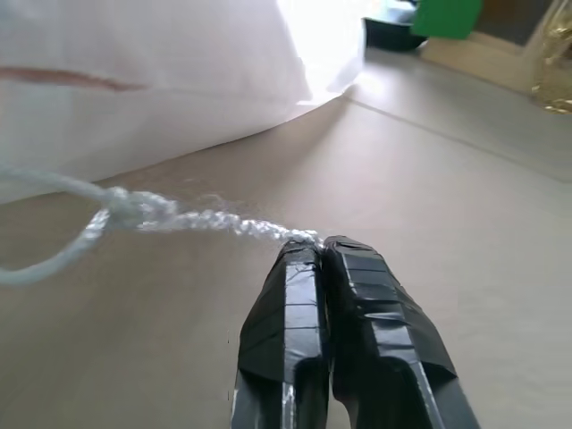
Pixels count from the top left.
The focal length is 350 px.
how far away is the spot at pixel x=261, y=61 from the camera in this shot
Approximately 15.5 cm
Can you tell if the spot at pixel x=558, y=110 is more than 10 cm away from the camera? True or false?
True
How much further away from here is the spot at pixel x=264, y=118 than the spot at pixel x=176, y=369?
Approximately 9.2 cm
What's the distance from my viewpoint to the spot at pixel x=375, y=179?
Approximately 19.3 cm
Next: the spot at pixel x=283, y=317 or the spot at pixel x=509, y=50, which is closer to the camera?
The spot at pixel x=283, y=317
How far does the spot at pixel x=176, y=369 sit from the spot at pixel x=558, y=110?
Approximately 35.6 cm
